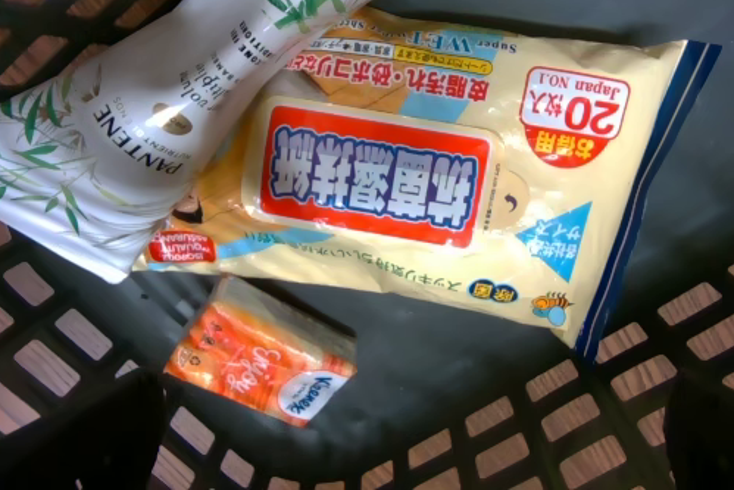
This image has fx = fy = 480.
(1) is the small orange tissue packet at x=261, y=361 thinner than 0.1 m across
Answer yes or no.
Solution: yes
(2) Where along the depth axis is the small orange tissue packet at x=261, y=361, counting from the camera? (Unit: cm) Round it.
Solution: 21 cm
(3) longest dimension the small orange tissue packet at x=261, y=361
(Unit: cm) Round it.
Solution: 7 cm
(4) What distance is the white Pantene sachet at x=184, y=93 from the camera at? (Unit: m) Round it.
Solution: 0.14 m
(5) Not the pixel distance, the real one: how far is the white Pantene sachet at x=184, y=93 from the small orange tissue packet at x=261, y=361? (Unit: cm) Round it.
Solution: 13 cm
